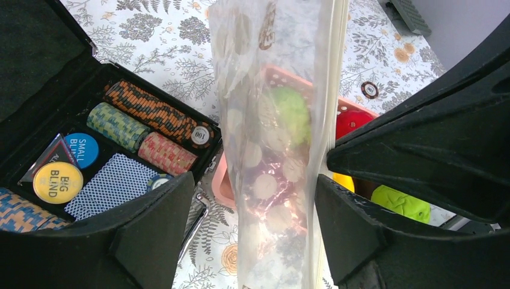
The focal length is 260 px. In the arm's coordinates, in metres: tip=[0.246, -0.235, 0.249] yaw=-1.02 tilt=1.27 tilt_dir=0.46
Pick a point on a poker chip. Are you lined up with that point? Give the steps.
Poker chip: at (109, 120)
Spot straight below the gripper: (207, 221)
Error right in the picture ≈ -0.137 m
Error up in the picture ≈ 0.113 m
Picture right, in the arm's axes = (cos(yaw), sin(yaw)) = (cos(-1.02), sin(-1.02)) = (0.523, -0.852)
Picture up, in the arm's axes = (-sin(yaw), cos(yaw)) = (0.852, 0.523)
Move = error right × picture right + error up × picture up = -0.137 × (0.523, -0.852) + 0.113 × (0.852, 0.523) = (0.025, 0.176) m
New position = tip + move = (0.246, -0.235) + (0.025, 0.176) = (0.271, -0.059) m
Length of the move = √(0.025² + 0.176²) = 0.178 m
Lined up (within 0.02 m)? 0.178 ≥ 0.02, so no
